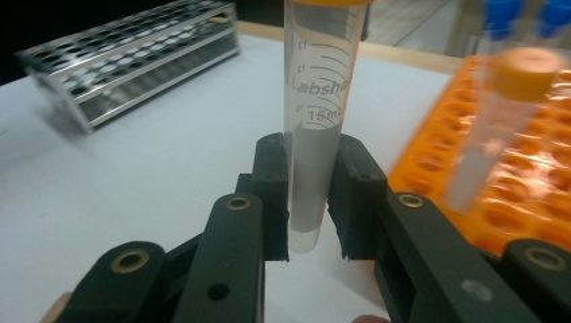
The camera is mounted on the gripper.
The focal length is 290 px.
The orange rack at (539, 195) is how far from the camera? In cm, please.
Maybe 15.8 cm.
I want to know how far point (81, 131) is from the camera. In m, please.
It's roughly 0.330 m from the lens.
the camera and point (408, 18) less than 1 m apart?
No.
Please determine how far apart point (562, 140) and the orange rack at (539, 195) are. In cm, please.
Approximately 6.5 cm.
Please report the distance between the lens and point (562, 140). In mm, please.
Maybe 193 mm.
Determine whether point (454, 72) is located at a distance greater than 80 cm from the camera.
No.
